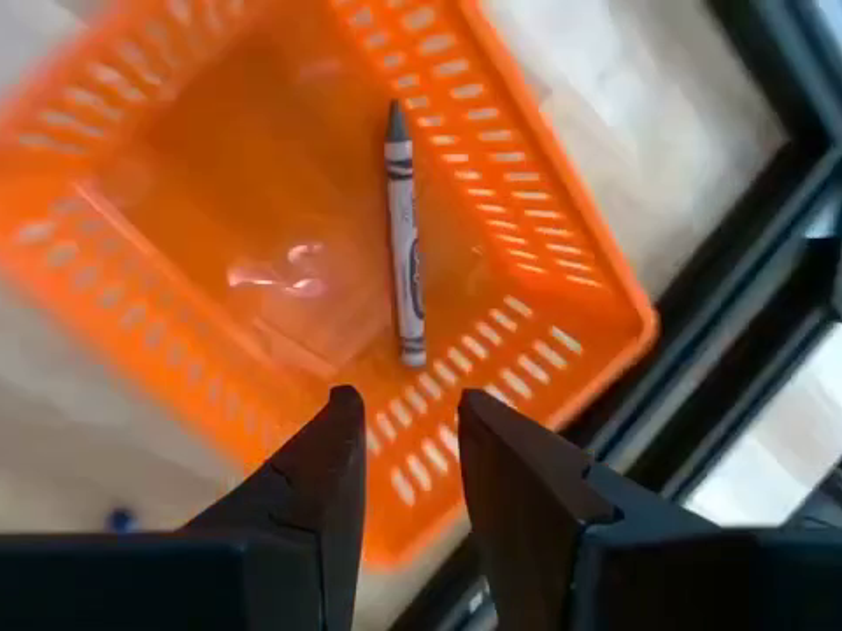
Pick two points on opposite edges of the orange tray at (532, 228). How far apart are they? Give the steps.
Actual size ~ 11.6 cm
Opposite edges: (146, 388), (510, 56)
Size in the image = sqrt((510 - 146)**2 + (388 - 56)**2) = 493 px
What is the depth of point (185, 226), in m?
0.175
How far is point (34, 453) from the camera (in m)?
0.187
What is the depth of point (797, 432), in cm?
29.8
